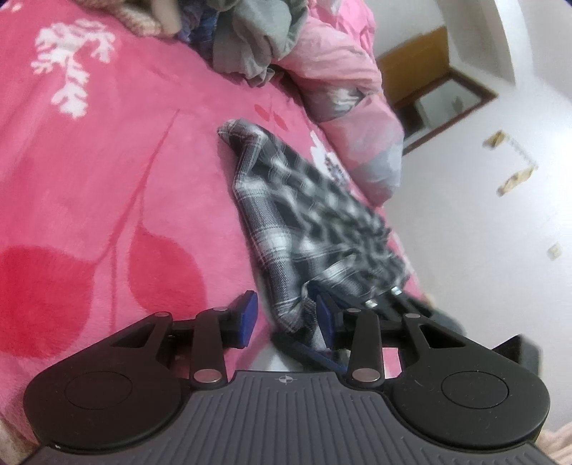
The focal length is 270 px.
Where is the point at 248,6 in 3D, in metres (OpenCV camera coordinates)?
(-0.061, -0.362, 0.306)

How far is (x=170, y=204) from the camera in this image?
141 mm

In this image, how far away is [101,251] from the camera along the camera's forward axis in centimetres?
9.2

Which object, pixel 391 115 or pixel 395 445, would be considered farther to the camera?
pixel 391 115

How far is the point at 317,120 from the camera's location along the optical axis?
2.426ft

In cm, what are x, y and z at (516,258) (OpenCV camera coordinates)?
(141.9, 14.0, 119.9)

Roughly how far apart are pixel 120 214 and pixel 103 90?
98 mm

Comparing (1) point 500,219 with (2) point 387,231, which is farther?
(1) point 500,219

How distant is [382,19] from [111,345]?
9.231 feet

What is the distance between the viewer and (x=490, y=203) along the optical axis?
1.450 m

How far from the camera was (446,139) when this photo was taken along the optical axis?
1.901 m

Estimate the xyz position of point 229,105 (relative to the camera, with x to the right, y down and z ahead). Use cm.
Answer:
(-7.4, -16.7, 31.1)

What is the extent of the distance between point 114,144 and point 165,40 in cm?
25.1

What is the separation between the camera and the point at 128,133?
134 mm

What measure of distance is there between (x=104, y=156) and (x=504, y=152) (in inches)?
90.72

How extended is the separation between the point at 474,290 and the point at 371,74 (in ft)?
4.542

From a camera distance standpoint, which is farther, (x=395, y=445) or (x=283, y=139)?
(x=283, y=139)

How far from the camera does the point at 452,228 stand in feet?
5.223

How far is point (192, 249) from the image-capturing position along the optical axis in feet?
0.456

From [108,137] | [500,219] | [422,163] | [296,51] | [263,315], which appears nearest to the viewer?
[108,137]

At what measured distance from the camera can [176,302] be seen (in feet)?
0.371

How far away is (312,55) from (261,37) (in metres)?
0.298

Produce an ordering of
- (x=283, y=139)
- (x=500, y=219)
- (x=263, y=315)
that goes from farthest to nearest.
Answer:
(x=500, y=219) > (x=283, y=139) > (x=263, y=315)
